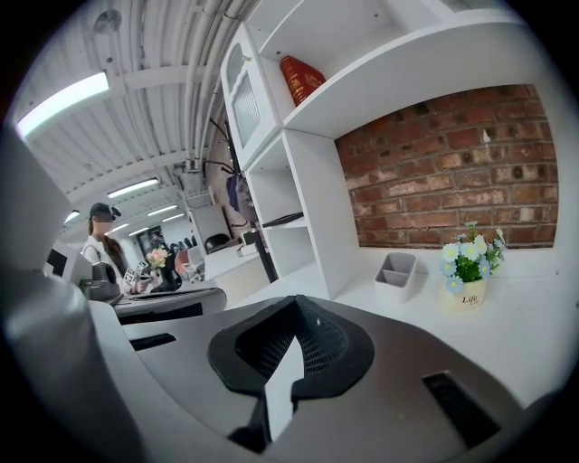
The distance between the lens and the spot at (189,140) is 158 centimeters.
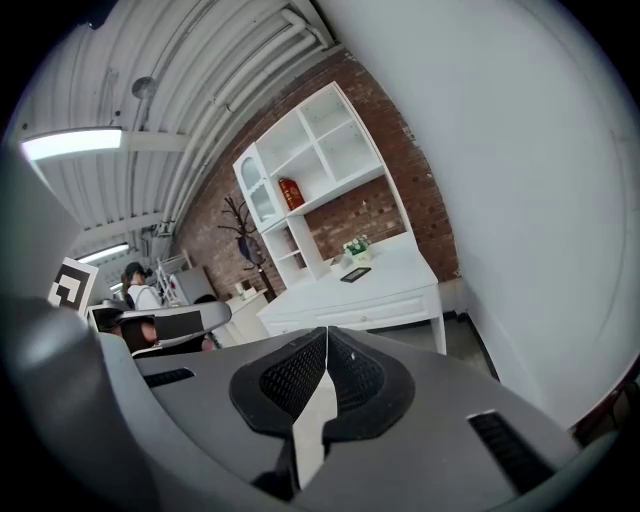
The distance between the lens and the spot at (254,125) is 119 centimeters.
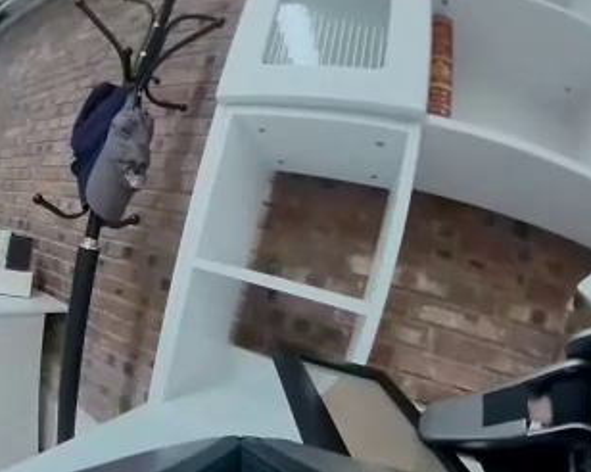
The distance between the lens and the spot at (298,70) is 41 centimeters.
